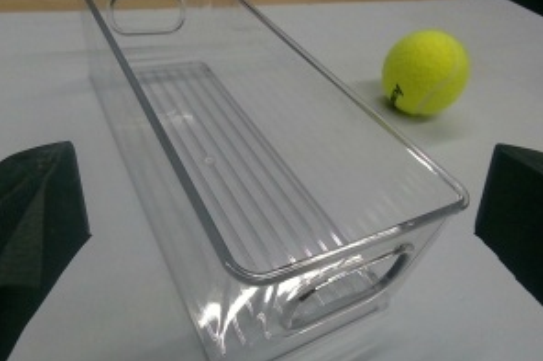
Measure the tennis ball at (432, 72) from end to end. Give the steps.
Physical size ≈ 6.4 cm
Edges: (382, 72), (468, 72)
Apparent size = 468 - 382 = 86 px
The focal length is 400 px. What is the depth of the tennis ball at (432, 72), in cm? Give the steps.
Depth = focal length × physical size / apparent size = 400 × 6.4 / 86 = 29.8 cm
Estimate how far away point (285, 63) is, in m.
0.234
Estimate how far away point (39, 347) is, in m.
0.154
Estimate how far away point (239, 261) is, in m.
0.199
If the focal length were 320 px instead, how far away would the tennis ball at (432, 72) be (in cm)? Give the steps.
Depth = focal length × physical size / apparent size = 320 × 6.4 / 86 = 23.8 cm
